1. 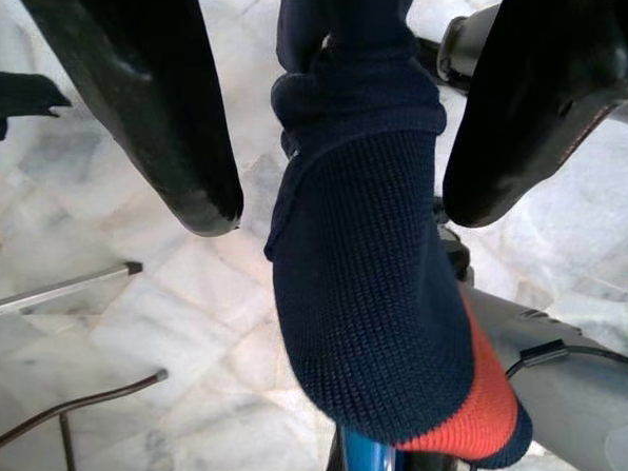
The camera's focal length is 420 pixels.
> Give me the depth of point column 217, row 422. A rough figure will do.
109 cm.
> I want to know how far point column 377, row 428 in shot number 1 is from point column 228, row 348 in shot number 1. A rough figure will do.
98 cm.
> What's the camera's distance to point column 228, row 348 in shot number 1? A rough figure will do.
100 cm.
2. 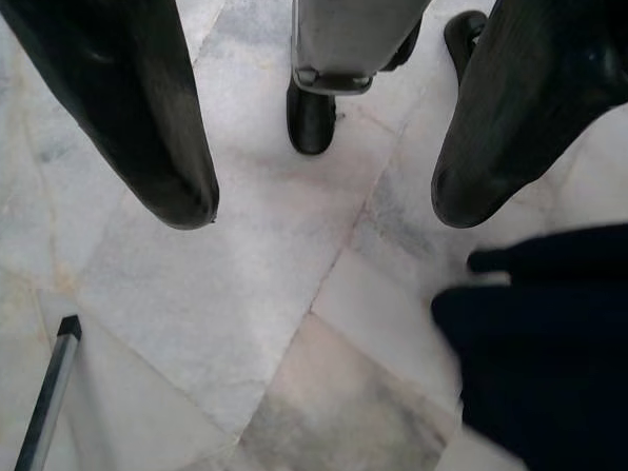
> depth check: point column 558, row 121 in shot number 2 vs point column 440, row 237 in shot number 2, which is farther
Point column 440, row 237 in shot number 2.
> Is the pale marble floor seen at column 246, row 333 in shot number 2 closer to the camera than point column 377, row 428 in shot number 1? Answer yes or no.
No.
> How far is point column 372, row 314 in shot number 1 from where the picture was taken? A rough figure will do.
7 cm.
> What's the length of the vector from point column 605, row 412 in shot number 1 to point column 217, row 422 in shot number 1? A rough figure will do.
101 cm.
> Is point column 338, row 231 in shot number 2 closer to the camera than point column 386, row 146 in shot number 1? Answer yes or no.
No.
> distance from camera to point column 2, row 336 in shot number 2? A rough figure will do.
61 cm.
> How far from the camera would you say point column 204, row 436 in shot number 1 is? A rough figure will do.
111 cm.
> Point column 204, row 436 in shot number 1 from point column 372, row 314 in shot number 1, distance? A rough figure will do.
120 cm.
